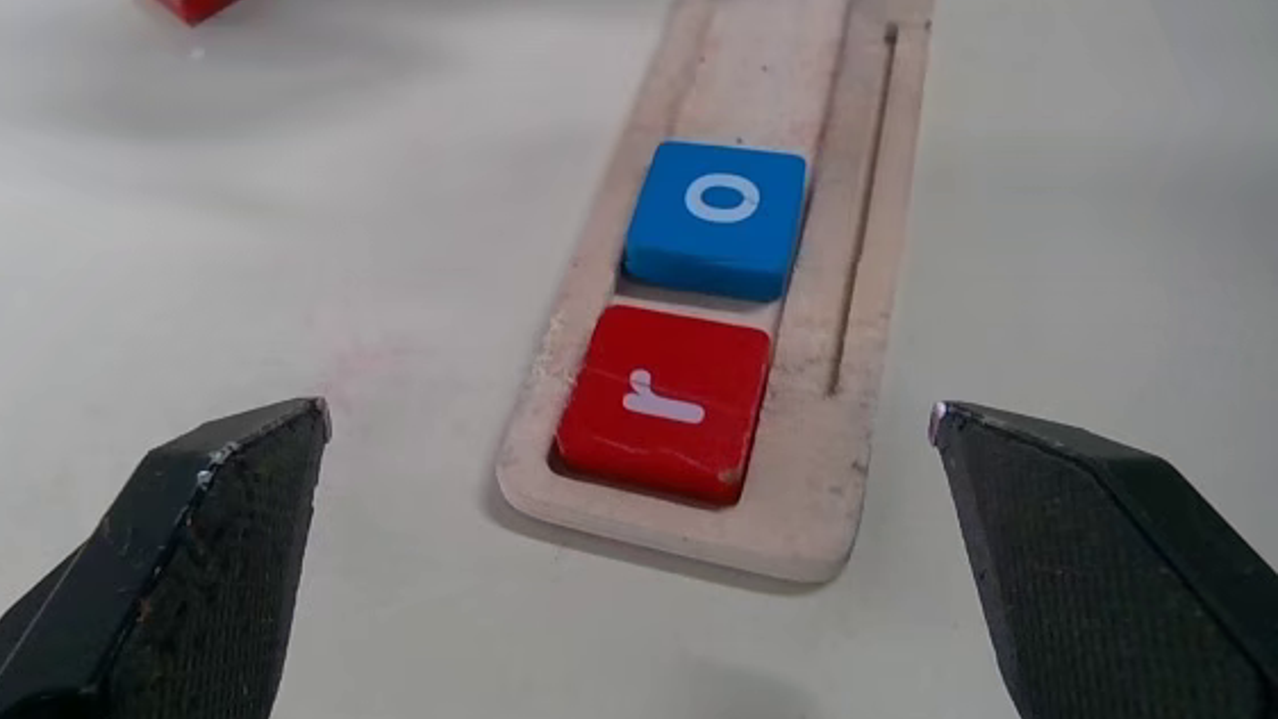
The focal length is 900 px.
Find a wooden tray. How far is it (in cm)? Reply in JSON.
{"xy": [790, 51], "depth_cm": 21.1}
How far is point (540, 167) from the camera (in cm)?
20.0
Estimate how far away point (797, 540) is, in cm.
13.7
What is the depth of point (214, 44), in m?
0.24
